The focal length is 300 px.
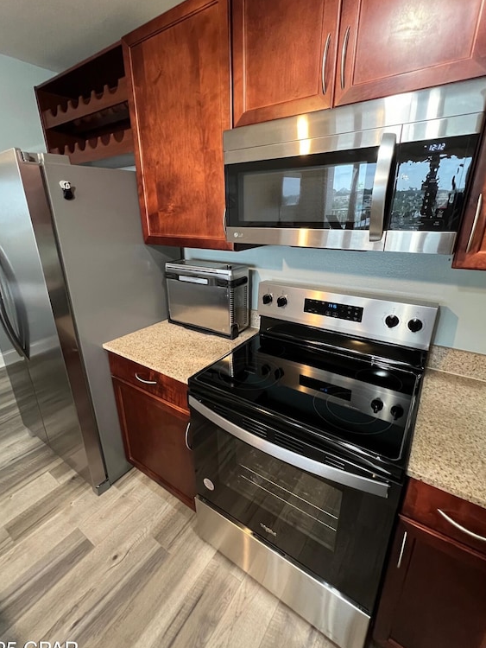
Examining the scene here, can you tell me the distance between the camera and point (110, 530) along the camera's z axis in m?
1.55

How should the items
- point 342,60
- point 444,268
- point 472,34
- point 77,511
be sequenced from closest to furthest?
point 472,34
point 342,60
point 444,268
point 77,511

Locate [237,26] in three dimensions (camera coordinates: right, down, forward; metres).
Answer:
(-0.02, -1.01, 1.00)

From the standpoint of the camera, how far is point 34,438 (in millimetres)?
2174

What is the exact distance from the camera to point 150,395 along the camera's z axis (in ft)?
4.71

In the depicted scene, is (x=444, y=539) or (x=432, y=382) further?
(x=432, y=382)

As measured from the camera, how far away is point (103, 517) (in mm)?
1613

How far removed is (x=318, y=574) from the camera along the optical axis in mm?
1085

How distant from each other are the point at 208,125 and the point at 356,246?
2.46 ft

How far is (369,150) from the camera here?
872 mm

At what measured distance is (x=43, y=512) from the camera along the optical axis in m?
1.64

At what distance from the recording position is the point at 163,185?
1379mm

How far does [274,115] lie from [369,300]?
0.78 meters

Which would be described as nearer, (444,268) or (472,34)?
(472,34)

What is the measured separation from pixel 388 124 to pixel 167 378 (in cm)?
118

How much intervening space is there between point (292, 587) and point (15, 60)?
3.21m

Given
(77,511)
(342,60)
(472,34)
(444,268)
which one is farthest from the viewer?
(77,511)

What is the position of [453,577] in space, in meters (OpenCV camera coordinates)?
(0.56, 0.68, 0.86)

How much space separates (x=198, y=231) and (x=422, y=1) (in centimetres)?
97

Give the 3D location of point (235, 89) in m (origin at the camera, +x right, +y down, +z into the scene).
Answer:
(-0.03, -0.84, 1.06)

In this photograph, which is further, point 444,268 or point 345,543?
point 444,268

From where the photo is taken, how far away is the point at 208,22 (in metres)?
1.04

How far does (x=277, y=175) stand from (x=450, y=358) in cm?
97
